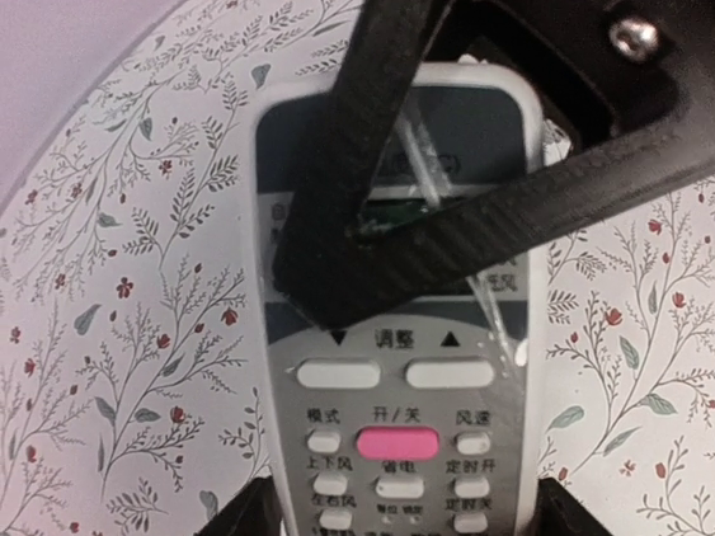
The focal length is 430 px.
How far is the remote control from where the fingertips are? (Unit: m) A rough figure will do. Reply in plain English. 0.03 m.
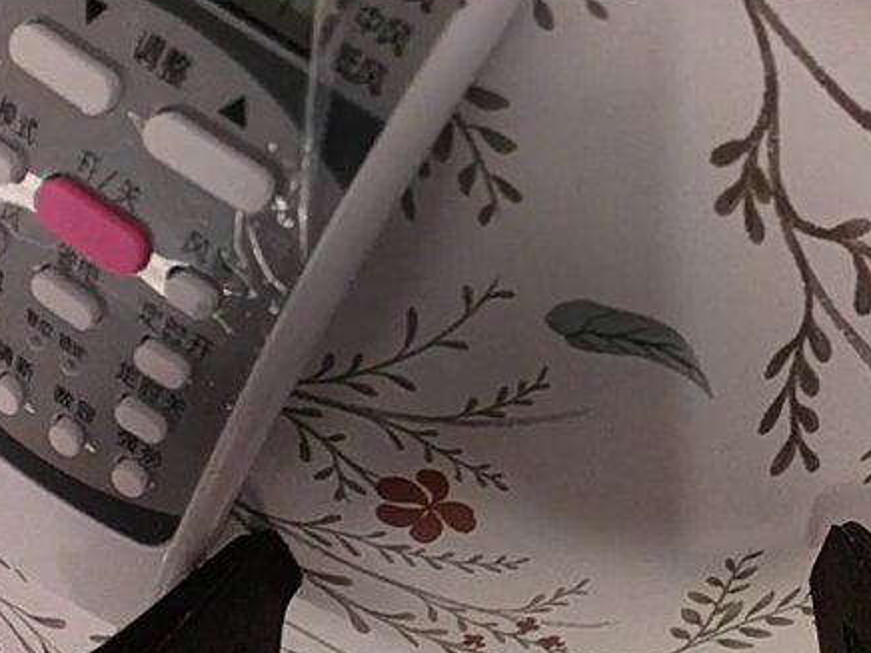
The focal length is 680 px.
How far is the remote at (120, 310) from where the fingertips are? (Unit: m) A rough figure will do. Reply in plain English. 0.07 m.
